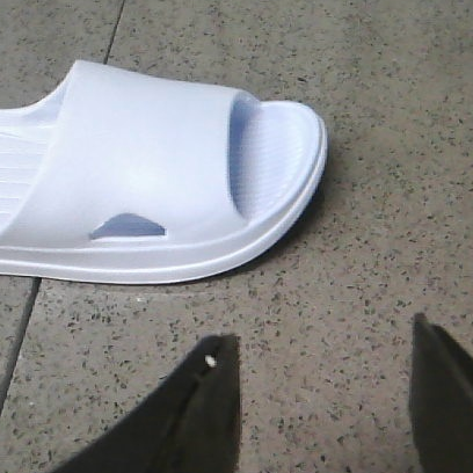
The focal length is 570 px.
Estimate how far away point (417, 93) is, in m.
0.349
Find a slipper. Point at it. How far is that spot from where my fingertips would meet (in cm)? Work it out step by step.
Where the fingertips would meet: pixel (326, 373), depth ≈ 11.7 cm
Slipper: pixel (131, 177), depth ≈ 24.5 cm
Ahead = object depth - fingertip depth = 24.5 - 11.7 = 12.8 cm
Right of the fingertips ≈ -8.0 cm
Down from the fingertips ≈ -4.9 cm
Total distance = sqrt(ahead^2 + right^2 + down^2) = sqrt(12.8^2 + (-8.0)^2 + (-4.9)^2) = 15.9 cm
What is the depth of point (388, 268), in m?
0.271
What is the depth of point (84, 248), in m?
0.249
